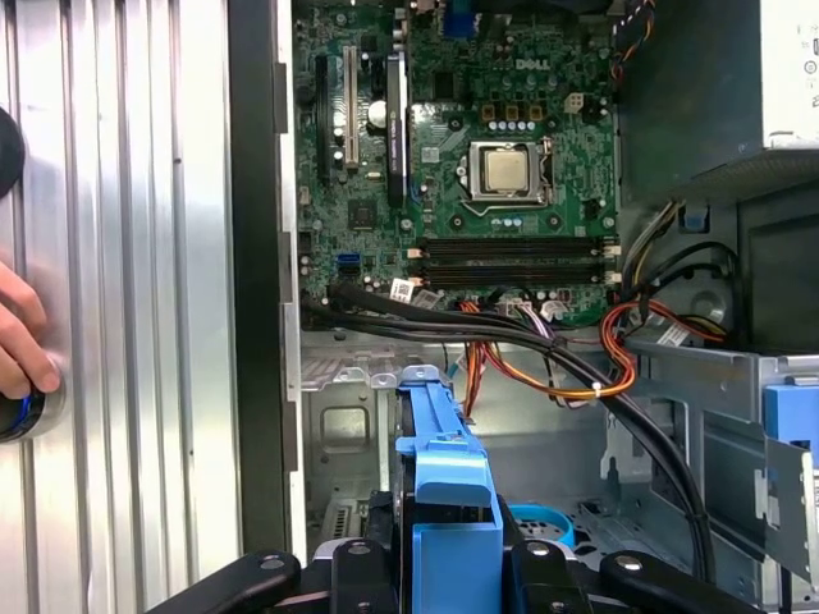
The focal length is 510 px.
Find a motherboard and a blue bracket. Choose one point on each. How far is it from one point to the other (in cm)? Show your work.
Motherboard: pixel (456, 134), depth ≈ 38.2 cm
Blue bracket: pixel (456, 555), depth ≈ 10.9 cm
Difference in the image plane ≈ 18.9 cm
Depth difference = 38.2 - 10.9 = 27.3 cm
Total distance = √(difference in the image plane² + depth difference²) = √(18.9² + 27.3²) = 33.2 cm
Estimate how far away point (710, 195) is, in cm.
36.0
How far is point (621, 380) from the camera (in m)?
0.313
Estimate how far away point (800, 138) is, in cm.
25.2
